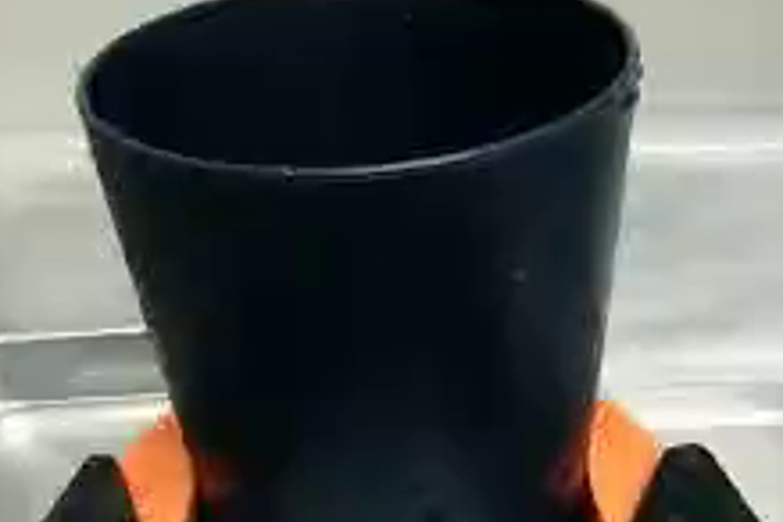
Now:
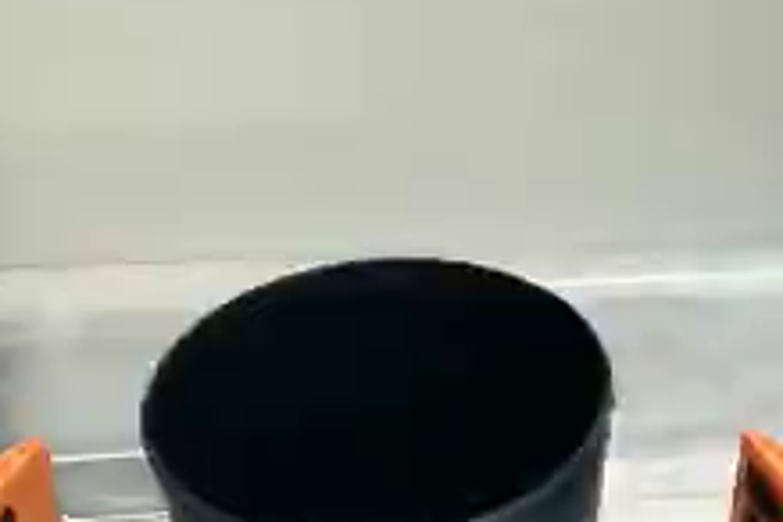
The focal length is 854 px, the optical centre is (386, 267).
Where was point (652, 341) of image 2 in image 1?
[652, 215]
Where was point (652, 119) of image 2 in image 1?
out of view
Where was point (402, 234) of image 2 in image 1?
hidden
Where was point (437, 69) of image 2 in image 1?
out of view
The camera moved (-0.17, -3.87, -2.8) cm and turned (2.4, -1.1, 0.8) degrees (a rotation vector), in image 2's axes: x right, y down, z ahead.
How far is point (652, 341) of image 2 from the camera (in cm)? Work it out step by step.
In image 1: (652, 215)
Lens distortion: small
Without the rotation = (652, 215) rotated by (-2.4, 1.1, -0.8) degrees = (669, 247)
Shift in y = 247 − 341 = -94 px
Pixels from centre = 247 − 267 = -20 px
Depth = (focal length × move down − pixels from centre × move ahead) / shift = (854 × (-3.87) − (-20) × (-2.8)) / (-94) = (-3304.98 − 56) / (-94) = -3360.98 / (-94) = 35.8 cm
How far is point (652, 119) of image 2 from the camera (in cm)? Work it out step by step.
In image 1: out of view, so can't triangulate
Depth ≈ 34.4 cm
